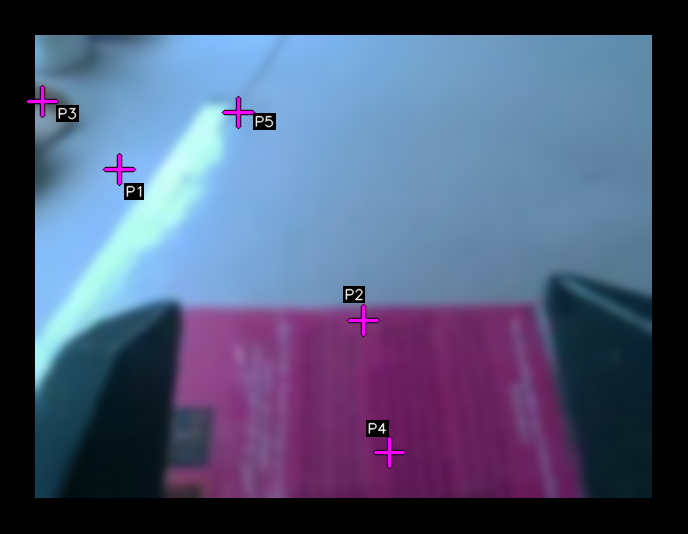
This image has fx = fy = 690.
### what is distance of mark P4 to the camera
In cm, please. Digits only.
29.6

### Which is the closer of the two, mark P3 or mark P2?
mark P2

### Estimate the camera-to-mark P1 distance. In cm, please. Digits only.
48.3

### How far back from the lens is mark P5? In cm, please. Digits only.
53.5

